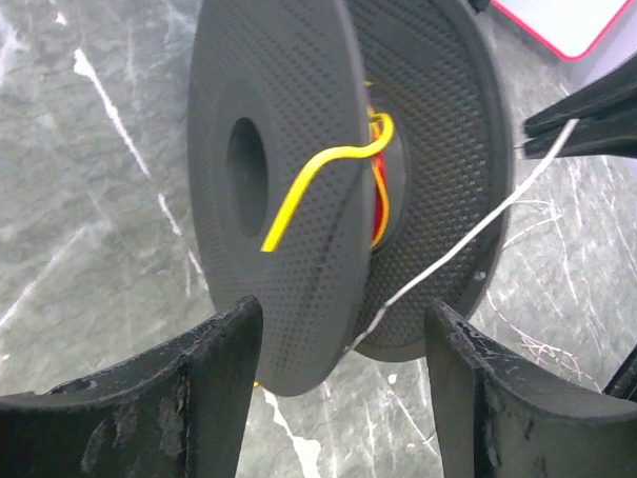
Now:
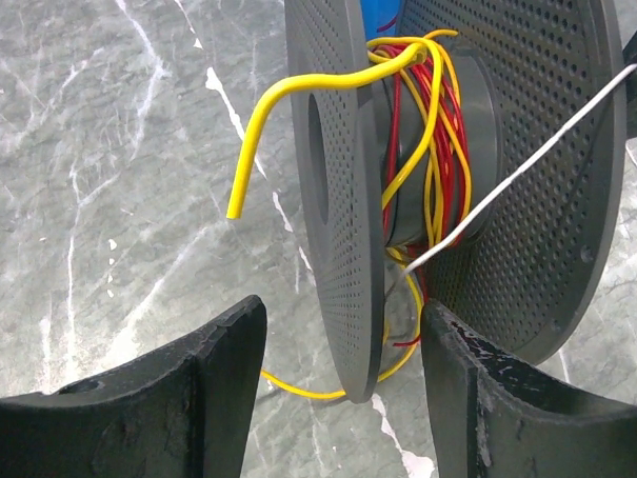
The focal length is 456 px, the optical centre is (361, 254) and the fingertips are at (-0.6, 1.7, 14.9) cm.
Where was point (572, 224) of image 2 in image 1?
[468, 253]
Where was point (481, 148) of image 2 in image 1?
[394, 182]
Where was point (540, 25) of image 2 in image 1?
[451, 105]
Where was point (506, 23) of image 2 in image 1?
[422, 94]
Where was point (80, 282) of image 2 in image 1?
out of view
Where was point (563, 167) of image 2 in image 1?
[465, 212]
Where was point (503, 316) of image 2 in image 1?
[399, 317]
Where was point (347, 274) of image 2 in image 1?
[304, 288]
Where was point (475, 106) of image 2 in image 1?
[391, 152]
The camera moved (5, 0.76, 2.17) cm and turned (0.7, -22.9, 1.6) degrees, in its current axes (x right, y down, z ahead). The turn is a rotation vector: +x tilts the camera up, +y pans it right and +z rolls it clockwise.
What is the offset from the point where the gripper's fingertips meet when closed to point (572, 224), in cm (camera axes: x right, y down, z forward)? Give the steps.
In image 1: (468, 253)
Lens distortion: small
Without the rotation = (468, 253) rotated by (-0.7, 22.9, -1.6) degrees = (694, 252)
Shift in x = 694 − 572 = 122 px
Pixels from centre = 694 − 361 = 333 px
Depth = (focal length × move right − pixels from centre × move ahead) ÷ shift = (456 × 5 − 333 × 2.17) ÷ 122 = (2280 − 722.61) ÷ 122 = 1557.39 ÷ 122 = 12.8 cm
Right of the camera = (x − centre x) × depth ÷ focal length = (572 − 361) × 12.8 ÷ 456 = 5.9 cm
Down from the camera = (y − centre y) × depth ÷ focal length = (224 − 254) × 12.8 ÷ 456 = -0.8 cm
Offset = (right, down, depth) − fingertips = (5.9, -0.8, 12.8) − (-0.6, 1.7, 14.9) = (6.5, -2.5, -2.1) cm
Between the fingers? no
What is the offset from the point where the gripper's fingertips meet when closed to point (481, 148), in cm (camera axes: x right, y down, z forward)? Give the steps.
In image 1: (394, 182)
Lens distortion: small
Without the rotation = (394, 182) rotated by (-0.7, 22.9, -1.6) degrees = (591, 176)
Shift in x = 591 − 481 = 110 px
Pixels from centre = 591 − 361 = 230 px
Depth = (focal length × move right − pixels from centre × move ahead) ÷ shift = (456 × 5 − 230 × 2.17) ÷ 110 = (2280 − 499.1) ÷ 110 = 1780.9 ÷ 110 = 16.2 cm
Right of the camera = (x − centre x) × depth ÷ focal length = (481 − 361) × 16.2 ÷ 456 = 4.3 cm
Down from the camera = (y − centre y) × depth ÷ focal length = (148 − 254) × 16.2 ÷ 456 = -3.8 cm
Offset = (right, down, depth) − fingertips = (4.3, -3.8, 16.2) − (-0.6, 1.7, 14.9) = (4.9, -5.5, 1.3) cm
Between the fingers? no
